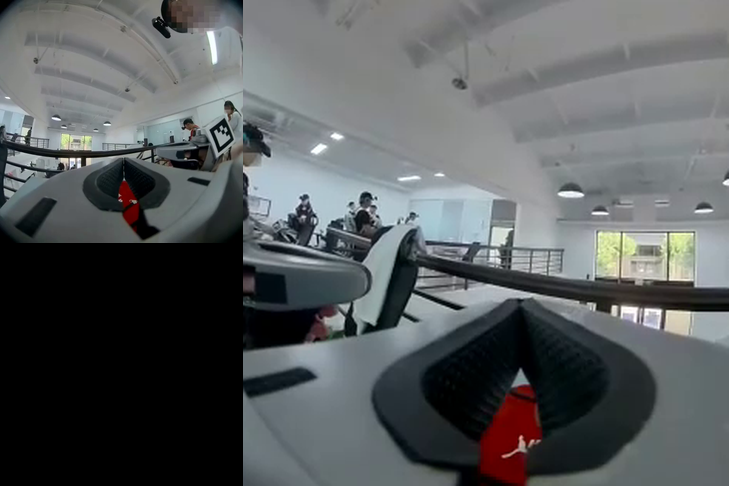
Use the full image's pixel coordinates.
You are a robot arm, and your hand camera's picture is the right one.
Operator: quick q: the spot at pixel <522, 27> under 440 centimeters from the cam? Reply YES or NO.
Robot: YES
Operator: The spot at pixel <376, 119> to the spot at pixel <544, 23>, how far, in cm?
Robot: 267.5 centimeters
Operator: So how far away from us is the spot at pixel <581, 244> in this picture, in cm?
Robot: 729.4 centimeters
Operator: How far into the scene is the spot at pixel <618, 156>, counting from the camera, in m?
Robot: 4.742 meters
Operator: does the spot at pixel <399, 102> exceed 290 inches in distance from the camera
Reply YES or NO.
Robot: NO
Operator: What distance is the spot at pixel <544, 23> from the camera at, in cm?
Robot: 200.9 centimeters
